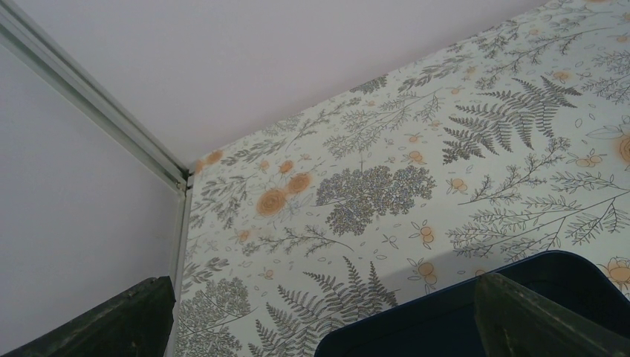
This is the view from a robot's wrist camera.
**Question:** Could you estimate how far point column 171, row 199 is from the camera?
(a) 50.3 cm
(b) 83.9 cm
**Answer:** a

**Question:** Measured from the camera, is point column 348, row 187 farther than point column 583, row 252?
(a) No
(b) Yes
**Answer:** b

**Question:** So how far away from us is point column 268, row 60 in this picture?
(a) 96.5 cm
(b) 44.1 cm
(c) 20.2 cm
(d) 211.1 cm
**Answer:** b

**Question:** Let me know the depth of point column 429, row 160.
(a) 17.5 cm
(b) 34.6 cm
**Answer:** b

